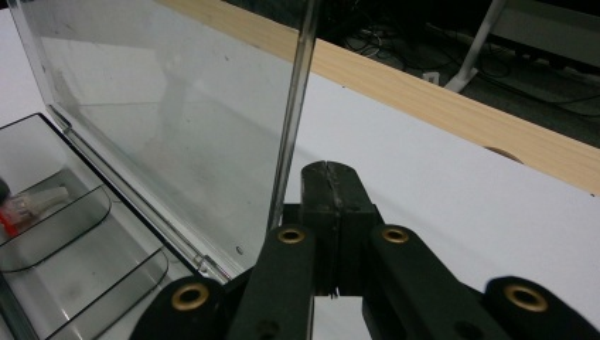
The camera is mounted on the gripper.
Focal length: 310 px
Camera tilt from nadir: 41°
